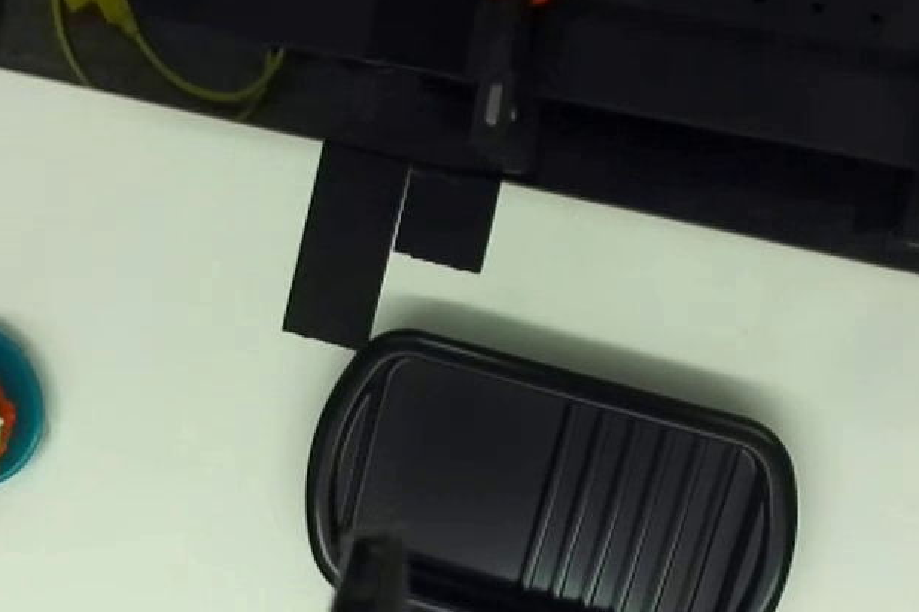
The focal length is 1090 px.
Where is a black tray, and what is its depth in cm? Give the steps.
Location: (589, 502)
Endpoints: (314, 445), (784, 577)
Span in the image = sqrt((784 - 314)^2 + (577 - 445)^2) = 488 px
True span: about 26.0 cm
Depth = focal length * true span / span in the image = 1090 * 26.0 / 488 = 58.1 cm
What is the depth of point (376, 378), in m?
0.59
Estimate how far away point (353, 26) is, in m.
0.56
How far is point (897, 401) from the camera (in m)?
0.57
